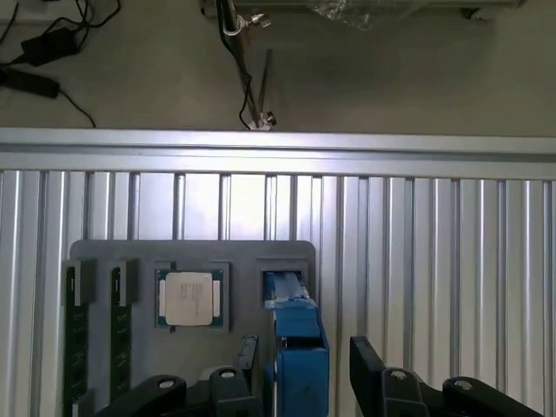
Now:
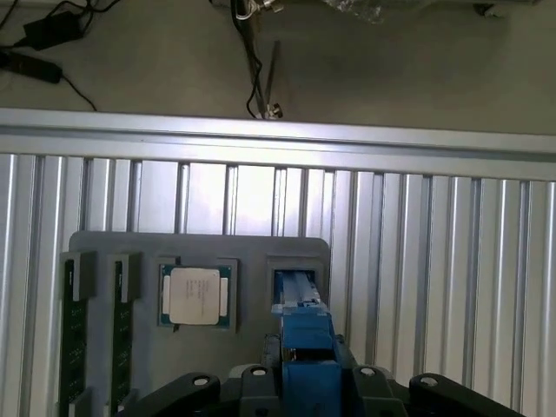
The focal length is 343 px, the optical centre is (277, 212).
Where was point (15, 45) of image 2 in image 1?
[13, 62]
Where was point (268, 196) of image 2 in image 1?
[260, 203]
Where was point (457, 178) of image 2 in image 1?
[437, 180]
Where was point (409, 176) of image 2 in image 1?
[392, 179]
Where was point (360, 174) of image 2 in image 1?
[345, 179]
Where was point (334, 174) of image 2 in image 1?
[321, 179]
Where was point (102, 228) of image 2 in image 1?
[104, 237]
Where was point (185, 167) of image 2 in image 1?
[181, 177]
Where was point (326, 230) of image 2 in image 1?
[315, 233]
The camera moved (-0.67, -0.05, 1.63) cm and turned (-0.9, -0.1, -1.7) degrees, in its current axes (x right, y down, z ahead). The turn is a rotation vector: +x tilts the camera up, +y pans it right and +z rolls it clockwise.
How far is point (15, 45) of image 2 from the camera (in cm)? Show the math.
Match in image 1: (13, 62)
Lens distortion: small
Without the rotation = (13, 62) rotated by (0.9, 0.1, 1.7) degrees = (17, 48)
Parallax in y = 48 - 45 = 3 px, too small to triangulate
Depth ~ 111.4 cm
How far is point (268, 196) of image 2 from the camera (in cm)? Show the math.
Match in image 1: (260, 203)
Lens distortion: small
Without the rotation = (260, 203) rotated by (0.9, 0.1, 1.7) degrees = (261, 197)
Parallax in x = 261 - 268 = -7 px, too small to triangulate
Depth ~ 27.8 cm
